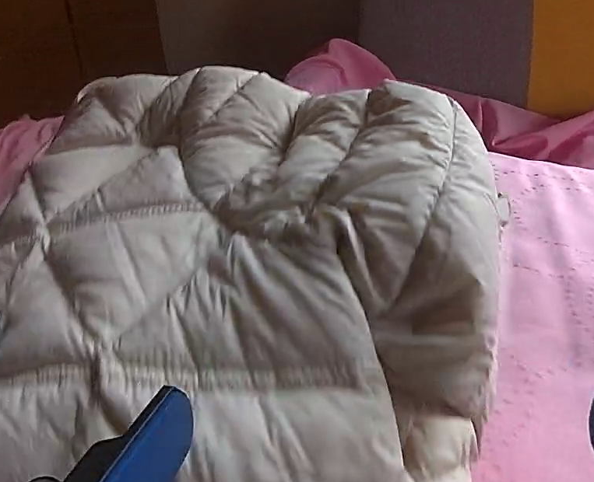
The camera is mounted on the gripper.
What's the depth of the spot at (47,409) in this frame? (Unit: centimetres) 13.6 cm
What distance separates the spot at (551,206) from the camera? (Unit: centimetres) 39.4 cm
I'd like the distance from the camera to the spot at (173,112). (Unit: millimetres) 282 mm
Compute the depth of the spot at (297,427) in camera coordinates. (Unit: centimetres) 12.8 cm
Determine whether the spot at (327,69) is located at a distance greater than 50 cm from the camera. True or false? True
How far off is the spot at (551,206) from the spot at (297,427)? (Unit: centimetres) 36.2 cm
